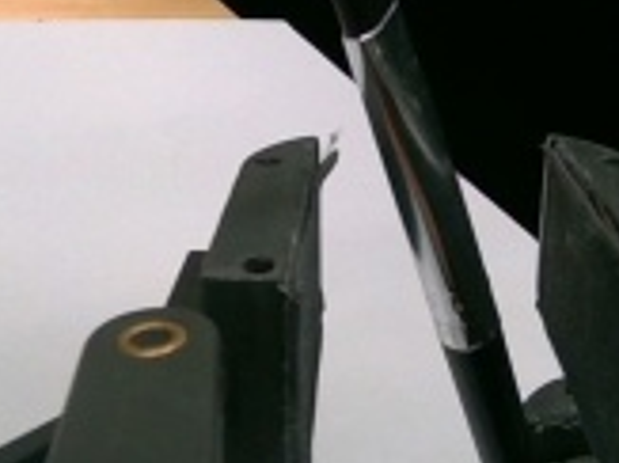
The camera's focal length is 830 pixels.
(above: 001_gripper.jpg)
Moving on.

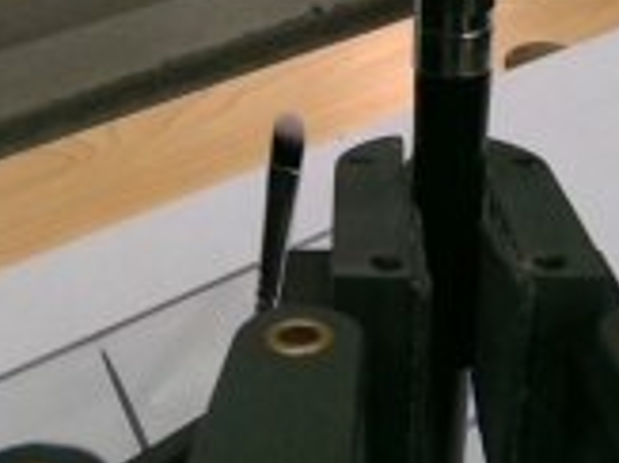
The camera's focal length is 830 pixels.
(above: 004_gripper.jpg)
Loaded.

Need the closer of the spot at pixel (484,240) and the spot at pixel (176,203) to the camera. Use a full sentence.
Of the spot at pixel (176,203) and the spot at pixel (484,240), the one nearer the lens is the spot at pixel (484,240).
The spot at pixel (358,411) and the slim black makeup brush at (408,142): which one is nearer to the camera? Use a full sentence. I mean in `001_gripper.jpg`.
Of the spot at pixel (358,411) and the slim black makeup brush at (408,142), the shallower in depth is the slim black makeup brush at (408,142).
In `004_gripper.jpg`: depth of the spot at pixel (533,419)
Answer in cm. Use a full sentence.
The spot at pixel (533,419) lies at roughly 8.0cm from the camera.
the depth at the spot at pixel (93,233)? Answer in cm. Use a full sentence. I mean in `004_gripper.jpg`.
The scene depth at the spot at pixel (93,233) is 39.5cm.
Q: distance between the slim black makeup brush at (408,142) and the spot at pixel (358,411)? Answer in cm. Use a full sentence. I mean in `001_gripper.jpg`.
Between the slim black makeup brush at (408,142) and the spot at pixel (358,411), the distance is 26.2cm.
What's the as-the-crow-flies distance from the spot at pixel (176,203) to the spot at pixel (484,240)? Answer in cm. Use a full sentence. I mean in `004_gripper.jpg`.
The Euclidean distance from the spot at pixel (176,203) to the spot at pixel (484,240) measures 29.9cm.
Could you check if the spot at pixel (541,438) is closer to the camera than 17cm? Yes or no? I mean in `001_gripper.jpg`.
yes
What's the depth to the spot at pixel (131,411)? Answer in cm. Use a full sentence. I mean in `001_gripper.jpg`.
From the lens, the spot at pixel (131,411) is about 6.4cm away.
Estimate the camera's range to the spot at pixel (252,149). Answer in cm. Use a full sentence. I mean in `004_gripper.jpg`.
The spot at pixel (252,149) has a depth from the camera of 43.1cm.
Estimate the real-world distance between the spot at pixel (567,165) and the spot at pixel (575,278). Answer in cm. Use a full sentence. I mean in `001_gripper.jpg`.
A string stretched from the spot at pixel (567,165) to the spot at pixel (575,278) would measure 1.4cm.
